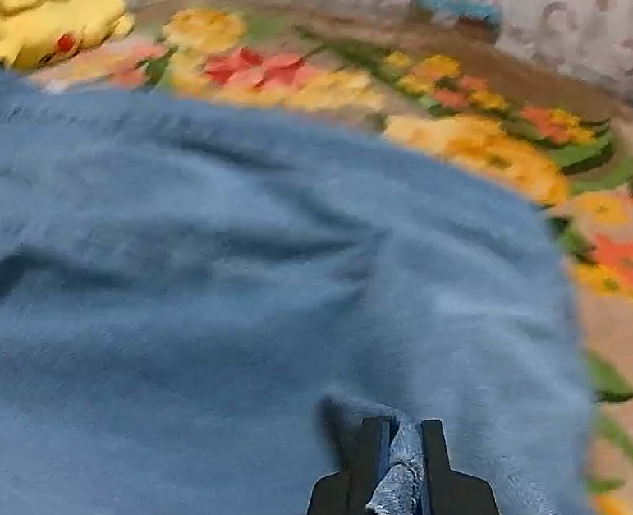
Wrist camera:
[request] depth of the surface at (74, 63)
Use centimetres. Use a full sentence.
[reply] The surface at (74, 63) lies at roughly 85.5 cm from the camera.
[request] How much distance separates the camera from the surface at (512, 25) (centimetres)? Use a full sentence.
[reply] The camera sees the surface at (512, 25) at a depth of 147.7 cm.
[request] Next, the distance between the surface at (375, 122) and the surface at (474, 158). Use centimetres. Use a full sentence.
[reply] The 3D distance between the surface at (375, 122) and the surface at (474, 158) comes to 17.4 cm.
[request] Out of the surface at (474, 158) and the surface at (484, 93), which is closer in? Use a full sentence.
[reply] Comparing the surface at (474, 158) with the surface at (484, 93), the nearer to the camera is the surface at (474, 158).
[request] Estimate the camera's range to the surface at (375, 122). Use centimetres. Use a full sentence.
[reply] The range from the camera to the surface at (375, 122) is 82.7 cm.
[request] The surface at (623, 263) is how far from the camera (centimetres)? Use a full sentence.
[reply] The depth of the surface at (623, 263) is 65.5 cm.
[request] How far from the camera would you say the surface at (528, 158) is (centimetres)? Use a full sentence.
[reply] From the viewpoint of this photo, the surface at (528, 158) is 81.9 cm away.
[request] how far between the surface at (528, 158) and the surface at (484, 93)
Use centimetres. Use a full sentence.
[reply] distance from the surface at (528, 158) to the surface at (484, 93) is roughly 23.2 cm
